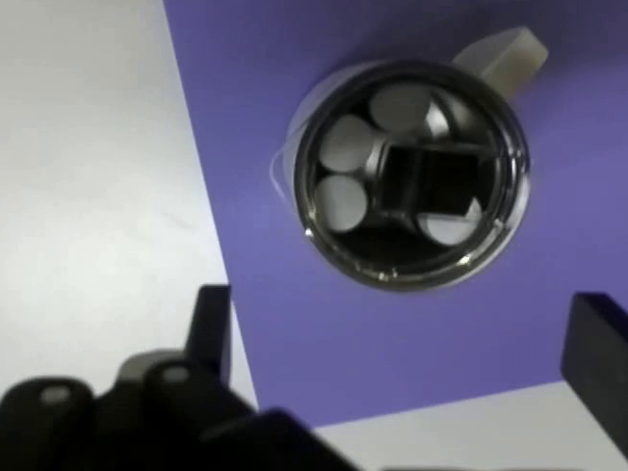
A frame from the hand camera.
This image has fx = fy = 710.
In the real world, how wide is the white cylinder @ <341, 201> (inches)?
0.8 inches
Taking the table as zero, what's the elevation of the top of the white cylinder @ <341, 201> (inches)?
3.7 inches
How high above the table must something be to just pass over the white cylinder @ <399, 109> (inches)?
3.8 inches
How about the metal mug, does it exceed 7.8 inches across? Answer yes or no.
no
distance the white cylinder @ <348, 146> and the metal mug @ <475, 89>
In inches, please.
1.9 inches
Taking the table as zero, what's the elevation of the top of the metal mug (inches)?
4.0 inches
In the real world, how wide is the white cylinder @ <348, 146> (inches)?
0.7 inches
